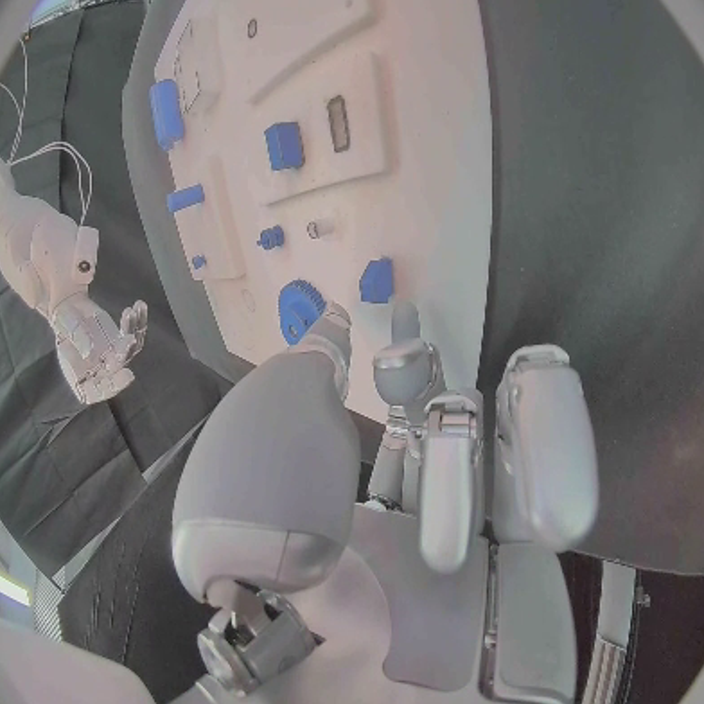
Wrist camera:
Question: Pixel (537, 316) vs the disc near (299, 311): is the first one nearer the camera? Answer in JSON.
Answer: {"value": true}

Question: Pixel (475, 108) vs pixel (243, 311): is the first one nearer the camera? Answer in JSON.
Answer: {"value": true}

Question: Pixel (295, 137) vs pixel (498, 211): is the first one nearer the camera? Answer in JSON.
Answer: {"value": false}

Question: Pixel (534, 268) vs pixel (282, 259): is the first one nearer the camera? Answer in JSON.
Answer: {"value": true}

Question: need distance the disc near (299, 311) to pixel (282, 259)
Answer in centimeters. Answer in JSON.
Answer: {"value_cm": 4.2}

